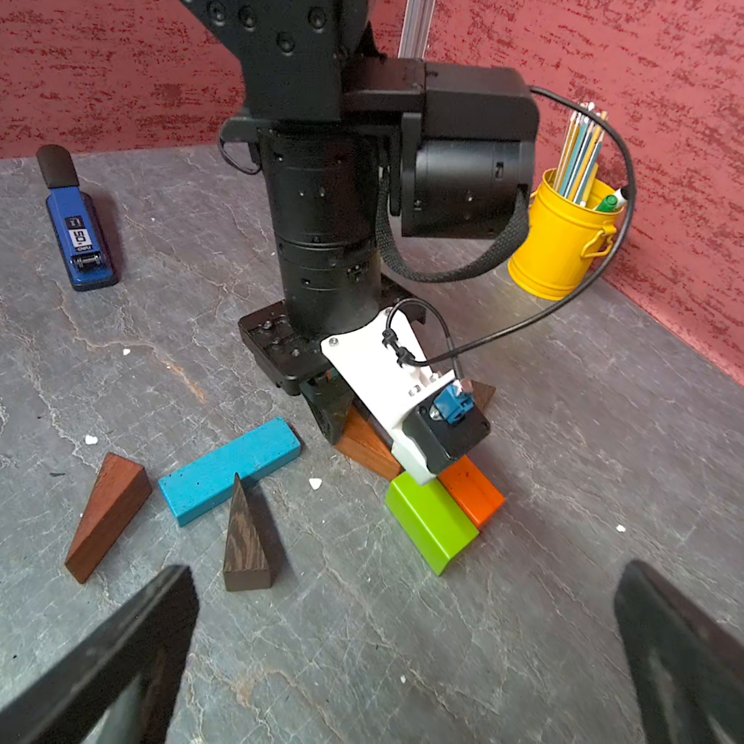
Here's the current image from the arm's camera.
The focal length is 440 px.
In the photo, does the blue stapler located at column 79, row 239 appear to the left of the hand? Reply YES or NO.
YES
Moving forward 21 cm along where it's aimed, does the hand stay short of the blue stapler located at column 79, row 239? Reply YES or NO.
YES
